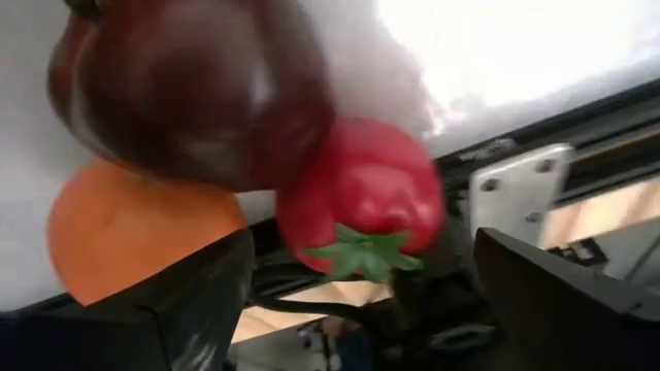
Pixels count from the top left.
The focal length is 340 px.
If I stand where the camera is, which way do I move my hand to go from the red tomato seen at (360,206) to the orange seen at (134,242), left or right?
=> left
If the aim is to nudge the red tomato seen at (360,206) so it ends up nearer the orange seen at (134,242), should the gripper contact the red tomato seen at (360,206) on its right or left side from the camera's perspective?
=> right
